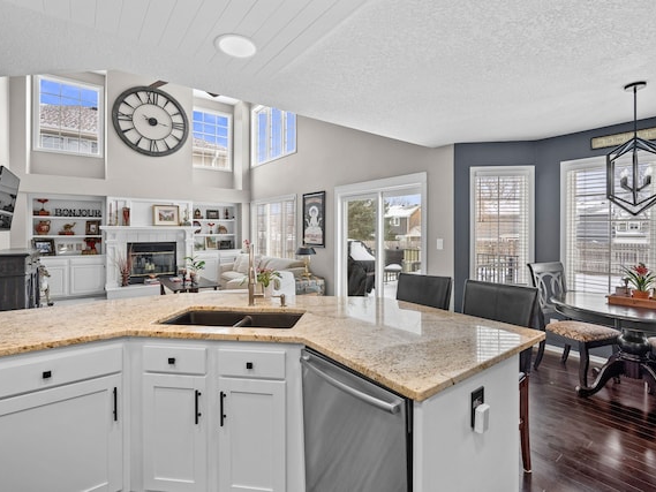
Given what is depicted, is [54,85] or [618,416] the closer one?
[618,416]

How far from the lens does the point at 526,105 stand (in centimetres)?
319

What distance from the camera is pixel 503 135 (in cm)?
417

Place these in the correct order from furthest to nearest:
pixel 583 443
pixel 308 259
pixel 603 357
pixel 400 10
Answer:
pixel 308 259 > pixel 603 357 > pixel 583 443 > pixel 400 10

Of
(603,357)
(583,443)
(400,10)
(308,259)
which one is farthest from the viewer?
(308,259)

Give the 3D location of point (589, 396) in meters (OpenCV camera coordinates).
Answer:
(2.15, 1.24, 3.05)

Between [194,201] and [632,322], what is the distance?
25.9 feet

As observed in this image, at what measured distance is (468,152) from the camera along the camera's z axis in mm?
4506

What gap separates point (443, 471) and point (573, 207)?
394cm

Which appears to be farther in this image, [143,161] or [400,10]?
[143,161]

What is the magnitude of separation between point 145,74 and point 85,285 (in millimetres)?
6197

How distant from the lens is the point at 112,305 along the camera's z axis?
96.3 inches

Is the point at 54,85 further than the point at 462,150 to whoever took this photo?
Yes

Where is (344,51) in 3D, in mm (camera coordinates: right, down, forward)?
(98, -1169, 2250)

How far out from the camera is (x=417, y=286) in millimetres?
2797

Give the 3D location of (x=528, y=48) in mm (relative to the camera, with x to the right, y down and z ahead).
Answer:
(1179, -1158, 2183)

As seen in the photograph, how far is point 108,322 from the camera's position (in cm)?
202

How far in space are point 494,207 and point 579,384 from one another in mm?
2118

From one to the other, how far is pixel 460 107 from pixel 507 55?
966mm

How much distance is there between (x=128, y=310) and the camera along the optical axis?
7.54 ft

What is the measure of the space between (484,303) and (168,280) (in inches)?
206

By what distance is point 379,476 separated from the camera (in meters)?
1.30

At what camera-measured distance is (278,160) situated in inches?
309
